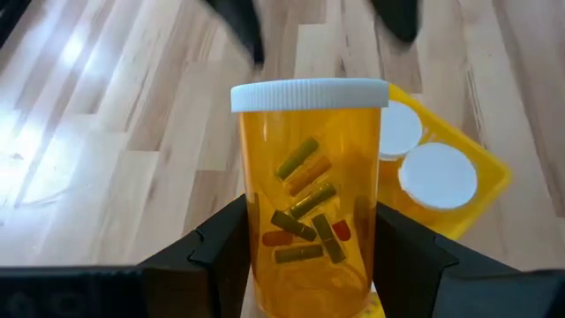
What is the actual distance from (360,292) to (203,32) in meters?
0.362

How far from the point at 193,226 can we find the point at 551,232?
29.0 centimetres

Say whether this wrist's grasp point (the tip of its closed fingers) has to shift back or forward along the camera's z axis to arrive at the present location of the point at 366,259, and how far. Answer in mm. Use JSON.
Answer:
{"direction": "back", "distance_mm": 26}

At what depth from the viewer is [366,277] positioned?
0.085 m

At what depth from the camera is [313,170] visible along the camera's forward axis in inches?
2.91

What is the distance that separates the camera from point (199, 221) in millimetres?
256

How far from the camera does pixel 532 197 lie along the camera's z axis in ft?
0.762

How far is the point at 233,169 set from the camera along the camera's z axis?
10.78 inches

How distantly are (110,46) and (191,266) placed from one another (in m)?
0.409

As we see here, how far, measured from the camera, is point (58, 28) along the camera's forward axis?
1.291 ft

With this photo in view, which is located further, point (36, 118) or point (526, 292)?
point (36, 118)

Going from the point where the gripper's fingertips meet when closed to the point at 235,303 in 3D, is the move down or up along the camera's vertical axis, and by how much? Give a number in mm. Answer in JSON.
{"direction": "down", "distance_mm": 19}

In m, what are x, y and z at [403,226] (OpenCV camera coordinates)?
(0.033, 0.018, 0.079)

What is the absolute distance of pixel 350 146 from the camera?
2.89 inches

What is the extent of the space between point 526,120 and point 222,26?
0.343m

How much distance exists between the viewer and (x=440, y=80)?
0.289 meters

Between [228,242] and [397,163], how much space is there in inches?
6.19

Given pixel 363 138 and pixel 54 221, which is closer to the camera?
pixel 363 138

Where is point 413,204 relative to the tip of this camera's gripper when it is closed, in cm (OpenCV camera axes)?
(7.3, 0.9, 7.4)

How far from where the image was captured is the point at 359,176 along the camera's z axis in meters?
0.077

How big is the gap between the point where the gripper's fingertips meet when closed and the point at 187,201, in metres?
0.186

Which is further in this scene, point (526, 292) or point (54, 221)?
point (54, 221)

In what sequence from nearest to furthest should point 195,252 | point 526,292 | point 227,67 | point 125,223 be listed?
point 526,292 < point 195,252 < point 125,223 < point 227,67

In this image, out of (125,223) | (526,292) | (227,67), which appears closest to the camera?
(526,292)

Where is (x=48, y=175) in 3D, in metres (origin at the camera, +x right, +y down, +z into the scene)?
(-0.245, 0.014, 0.294)

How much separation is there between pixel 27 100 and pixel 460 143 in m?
0.462

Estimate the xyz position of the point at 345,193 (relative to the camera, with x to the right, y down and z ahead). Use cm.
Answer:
(1.6, 0.8, 7.6)
